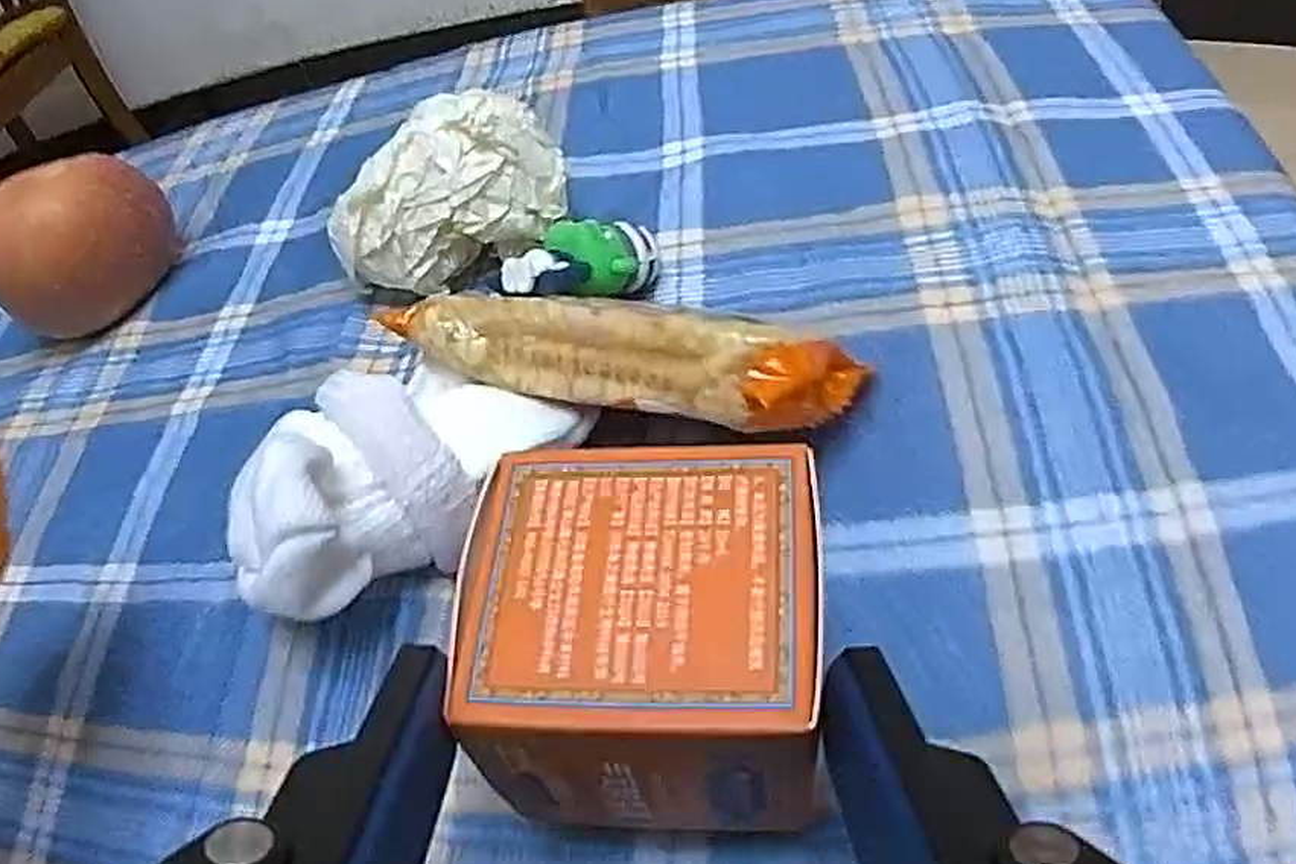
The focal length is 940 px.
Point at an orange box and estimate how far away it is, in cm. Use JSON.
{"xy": [636, 595], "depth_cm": 11.8}
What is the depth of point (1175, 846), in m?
0.126
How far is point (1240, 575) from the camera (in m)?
0.153
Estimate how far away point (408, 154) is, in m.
0.240
